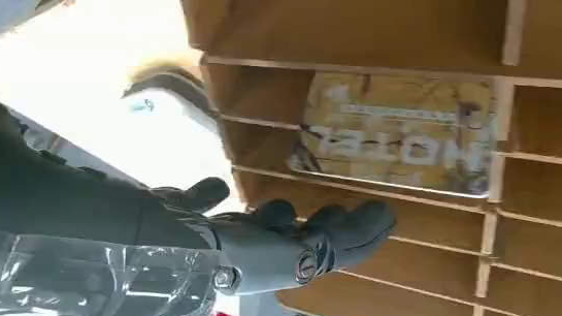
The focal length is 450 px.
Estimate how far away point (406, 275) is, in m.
0.198
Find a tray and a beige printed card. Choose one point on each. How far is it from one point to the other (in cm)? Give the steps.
Tray: at (382, 6), depth ≈ 15.2 cm
Beige printed card: at (397, 133), depth ≈ 12.4 cm
Difference across the image ≈ 4.1 cm
Depth difference = 15.2 − 12.4 = 2.8 cm
Distance = √(difference across the image² + depth difference²) = √(4.1² + 2.8²) = 5.0 cm
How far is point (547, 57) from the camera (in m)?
0.123
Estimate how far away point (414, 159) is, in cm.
11.8
